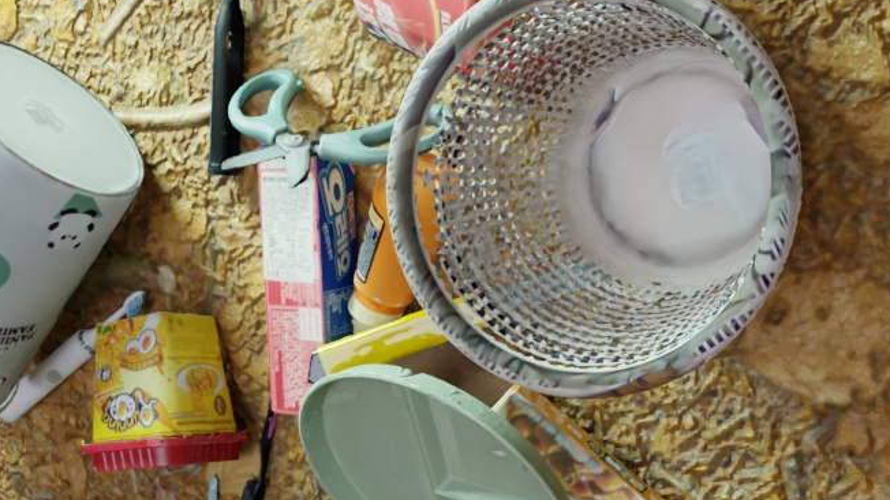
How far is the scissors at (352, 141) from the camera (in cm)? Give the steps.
Opposite edges: (229, 99), (433, 146)
True size parallel to the image plane ≈ 15.1 cm
Size in pixels = √((433 - 229)² + (146 - 99)²) = 209 px
Focal length ≈ 1250 px
Distance = focal length · true size / size in pixels = 1250 · 15.1 / 209 = 90.3 cm
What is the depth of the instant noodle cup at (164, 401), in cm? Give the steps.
Opposite edges: (91, 433), (248, 433)
True size parallel to the image plane ≈ 13.0 cm
Size in pixels = 248 - 91 = 157 px
Distance = focal length · true size / size in pixels = 1250 · 13.0 / 157 = 103.5 cm
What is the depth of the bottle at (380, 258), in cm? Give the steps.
Opposite edges: (421, 153), (386, 322)
True size parallel to the image plane ≈ 12.6 cm
Size in pixels = √((421 - 386)² + (322 - 153)²) = 173 px
Distance = focal length · true size / size in pixels = 1250 · 12.6 / 173 = 91.0 cm
